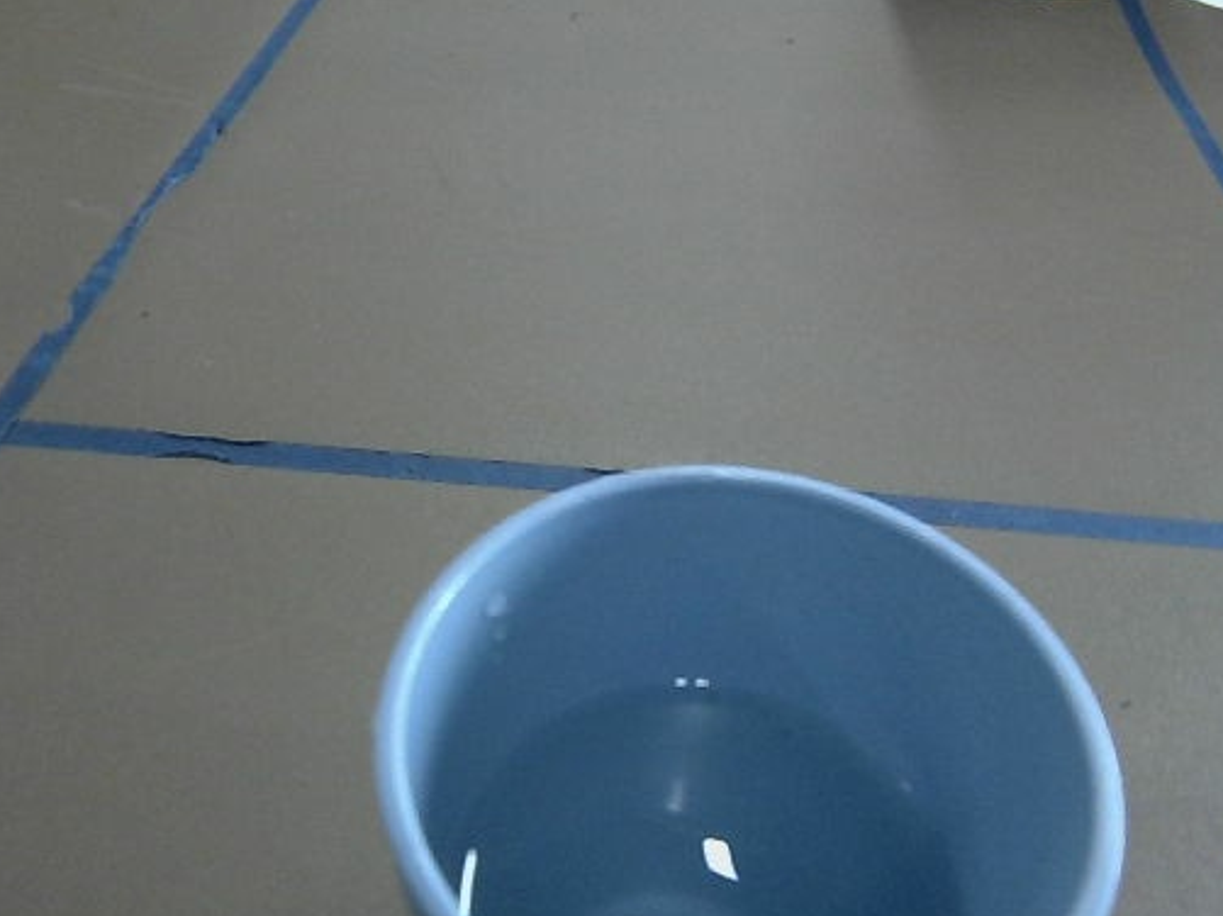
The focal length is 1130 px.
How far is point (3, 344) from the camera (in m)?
0.329
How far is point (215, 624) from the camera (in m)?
0.260
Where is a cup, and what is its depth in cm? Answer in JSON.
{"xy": [751, 783], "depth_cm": 18.1}
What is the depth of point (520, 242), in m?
0.387
